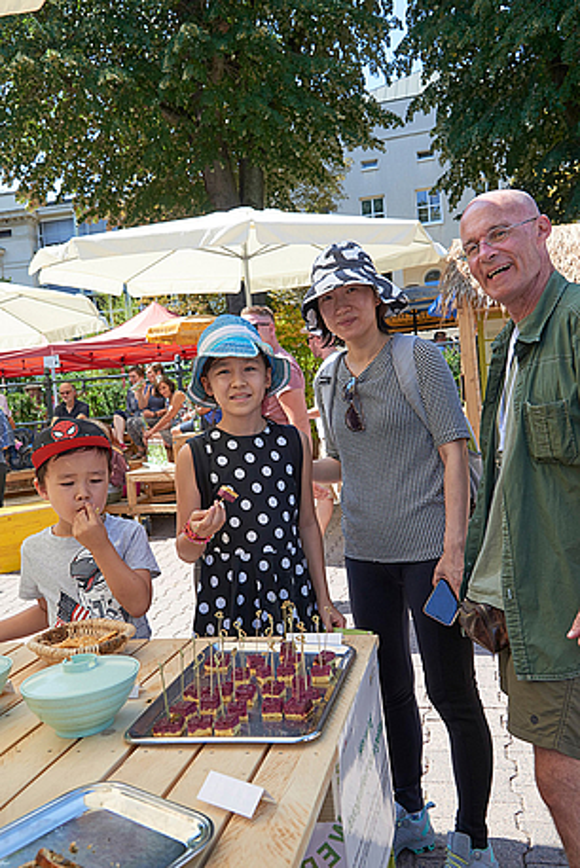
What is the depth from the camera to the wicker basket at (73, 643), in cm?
187.8
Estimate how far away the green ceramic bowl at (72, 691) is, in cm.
147.9
